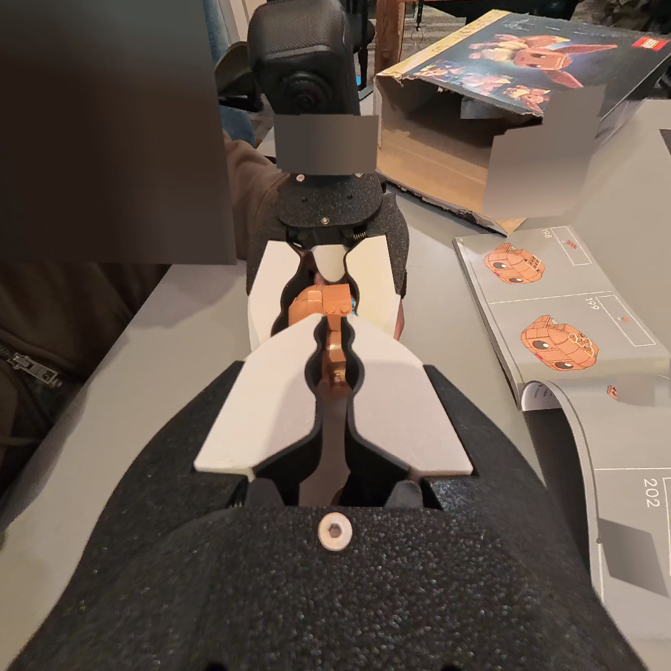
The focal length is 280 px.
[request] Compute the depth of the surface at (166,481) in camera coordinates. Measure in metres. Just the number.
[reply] 0.060
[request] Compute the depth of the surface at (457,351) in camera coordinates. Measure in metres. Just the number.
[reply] 0.254
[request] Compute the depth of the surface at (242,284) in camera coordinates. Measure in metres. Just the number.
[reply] 0.315
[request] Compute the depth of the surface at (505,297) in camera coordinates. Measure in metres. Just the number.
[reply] 0.272
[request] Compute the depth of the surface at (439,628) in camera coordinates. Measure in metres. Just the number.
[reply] 0.040
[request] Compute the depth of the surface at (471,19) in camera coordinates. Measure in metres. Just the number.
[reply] 1.162
